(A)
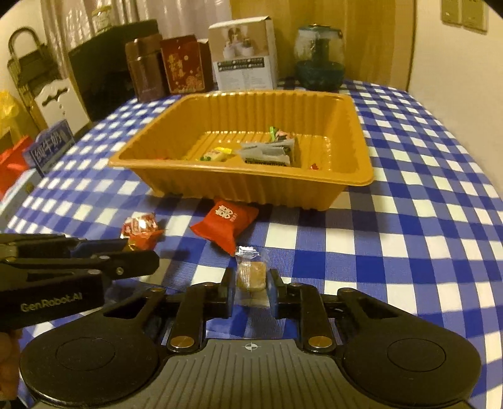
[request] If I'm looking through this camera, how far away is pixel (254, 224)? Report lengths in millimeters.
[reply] About 228 mm from the camera.
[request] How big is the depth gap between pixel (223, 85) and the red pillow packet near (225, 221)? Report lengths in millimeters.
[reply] I'd say 293 mm.
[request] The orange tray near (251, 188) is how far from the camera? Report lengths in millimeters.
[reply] It's 221 mm away.
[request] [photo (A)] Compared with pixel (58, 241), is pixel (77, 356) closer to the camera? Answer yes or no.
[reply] yes
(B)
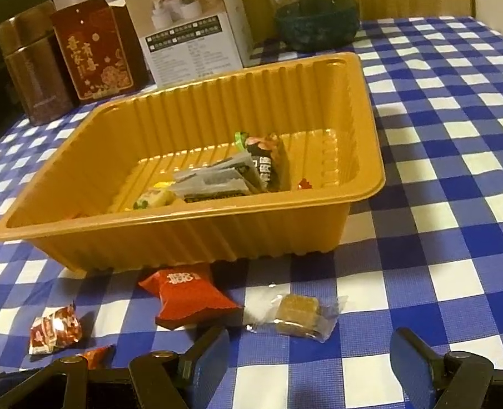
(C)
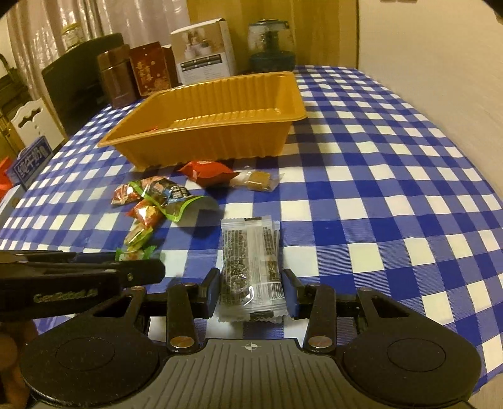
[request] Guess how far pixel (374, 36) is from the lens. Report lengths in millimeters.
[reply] Depth: 430 mm.
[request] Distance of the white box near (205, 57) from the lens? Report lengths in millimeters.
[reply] About 480 mm.
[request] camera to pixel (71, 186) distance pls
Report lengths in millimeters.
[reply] It's roughly 319 mm from the lens.
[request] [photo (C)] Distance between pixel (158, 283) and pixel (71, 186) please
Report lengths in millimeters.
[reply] Around 291 mm.
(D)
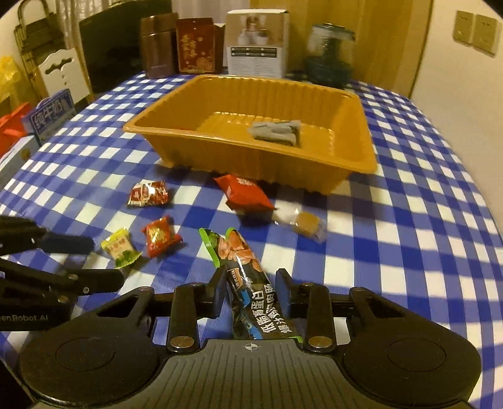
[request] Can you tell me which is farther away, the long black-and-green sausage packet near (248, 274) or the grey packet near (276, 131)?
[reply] The grey packet is farther.
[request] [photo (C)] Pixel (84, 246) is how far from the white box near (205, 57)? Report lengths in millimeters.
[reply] Estimated: 511 mm.
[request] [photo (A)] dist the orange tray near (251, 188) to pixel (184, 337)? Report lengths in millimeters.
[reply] Straight line: 175 mm.
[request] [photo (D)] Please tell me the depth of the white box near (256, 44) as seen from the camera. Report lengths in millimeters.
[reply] Roughly 427 mm from the viewpoint.
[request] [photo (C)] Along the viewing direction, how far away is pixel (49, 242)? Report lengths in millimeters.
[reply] Roughly 233 mm from the viewpoint.
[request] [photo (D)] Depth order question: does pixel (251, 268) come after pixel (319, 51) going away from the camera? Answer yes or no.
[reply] no
